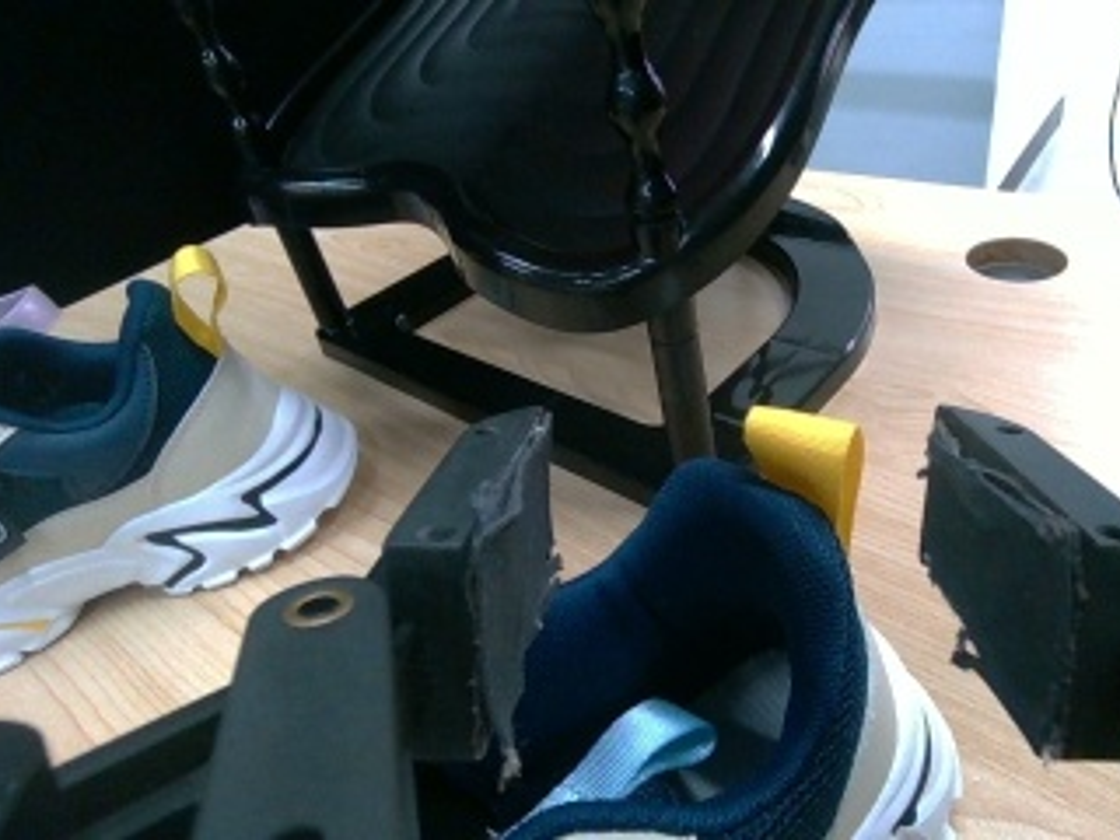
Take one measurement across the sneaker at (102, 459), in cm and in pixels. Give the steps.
True size ≈ 10.1 cm
Edges: (54, 338), (153, 585)
Size in pixels = √((153 - 54)² + (585 - 338)²) = 266 px
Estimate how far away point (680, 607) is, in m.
0.16
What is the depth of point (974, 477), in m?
0.09
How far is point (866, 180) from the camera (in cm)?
50.1
